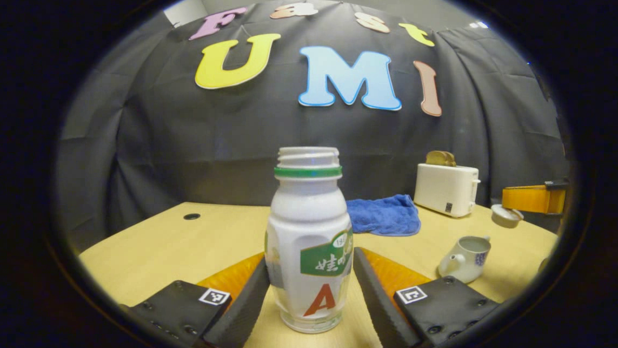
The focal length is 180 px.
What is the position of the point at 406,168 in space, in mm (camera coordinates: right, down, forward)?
(371, -25, 581)

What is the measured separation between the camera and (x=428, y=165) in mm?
514

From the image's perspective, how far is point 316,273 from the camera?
0.088 m

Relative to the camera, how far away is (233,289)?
0.247 ft

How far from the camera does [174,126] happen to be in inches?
18.56

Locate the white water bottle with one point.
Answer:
[308,233]

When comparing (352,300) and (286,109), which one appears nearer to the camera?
(352,300)

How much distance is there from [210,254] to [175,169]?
1.431 ft

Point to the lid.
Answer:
(506,215)

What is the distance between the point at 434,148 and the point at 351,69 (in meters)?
0.505

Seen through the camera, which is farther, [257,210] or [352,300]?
[257,210]

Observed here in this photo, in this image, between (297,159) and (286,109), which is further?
(286,109)

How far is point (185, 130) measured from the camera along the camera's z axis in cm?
48.2

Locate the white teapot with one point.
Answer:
[466, 257]

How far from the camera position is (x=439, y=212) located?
456 millimetres

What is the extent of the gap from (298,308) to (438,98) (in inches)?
37.34

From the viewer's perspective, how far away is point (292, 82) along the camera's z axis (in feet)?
1.681

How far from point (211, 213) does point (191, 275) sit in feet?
1.092

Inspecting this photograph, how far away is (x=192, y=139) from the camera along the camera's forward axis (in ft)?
1.615

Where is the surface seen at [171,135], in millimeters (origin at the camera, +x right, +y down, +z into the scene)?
(-510, -167, 474)
